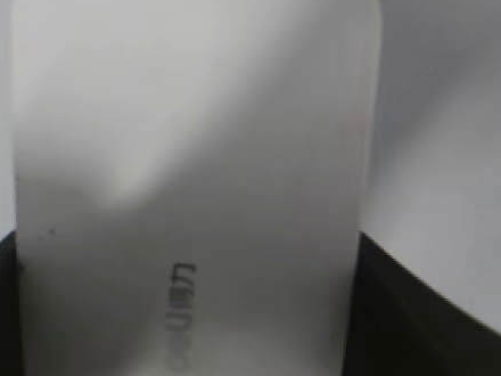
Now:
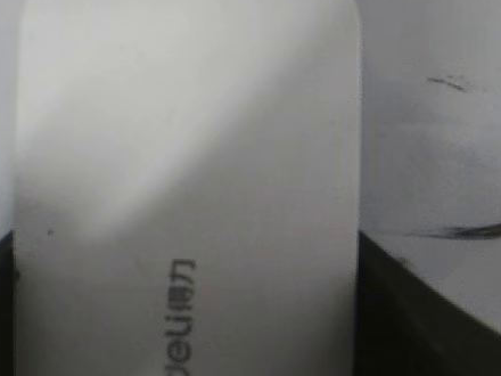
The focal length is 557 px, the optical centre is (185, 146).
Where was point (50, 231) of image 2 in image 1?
moved
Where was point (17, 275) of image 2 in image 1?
on the gripper
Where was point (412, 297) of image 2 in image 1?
on the gripper
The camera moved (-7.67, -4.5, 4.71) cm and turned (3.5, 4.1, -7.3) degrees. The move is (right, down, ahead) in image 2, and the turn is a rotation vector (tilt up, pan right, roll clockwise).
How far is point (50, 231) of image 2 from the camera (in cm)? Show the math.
Match in image 1: it moved, so can't triangulate
Depth ≈ 9.9 cm
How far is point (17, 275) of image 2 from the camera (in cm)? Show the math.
Match in image 1: it moves with the camera, so can't triangulate
Depth ≈ 10.0 cm
